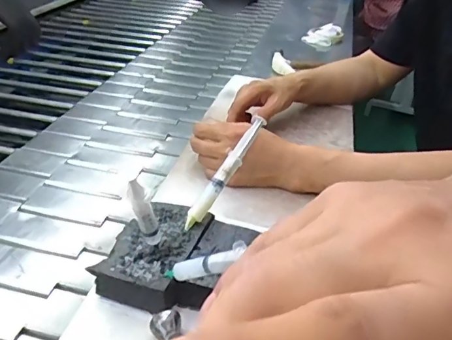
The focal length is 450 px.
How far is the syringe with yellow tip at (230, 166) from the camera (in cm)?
49.3
